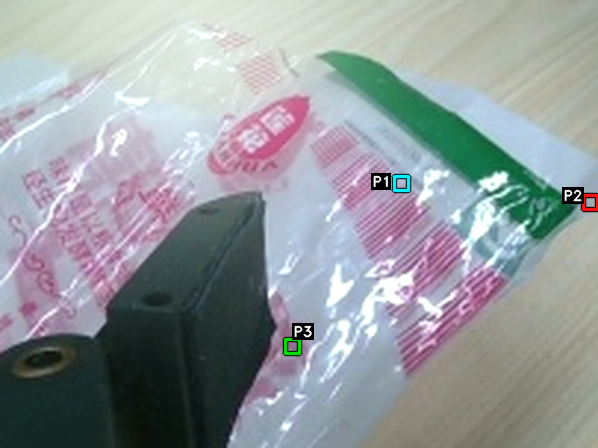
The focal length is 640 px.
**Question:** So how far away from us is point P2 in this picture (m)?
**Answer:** 0.124 metres.

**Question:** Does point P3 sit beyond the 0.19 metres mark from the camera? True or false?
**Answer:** False.

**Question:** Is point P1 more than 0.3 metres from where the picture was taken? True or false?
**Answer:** False.

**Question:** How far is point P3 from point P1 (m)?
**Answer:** 0.042 metres.

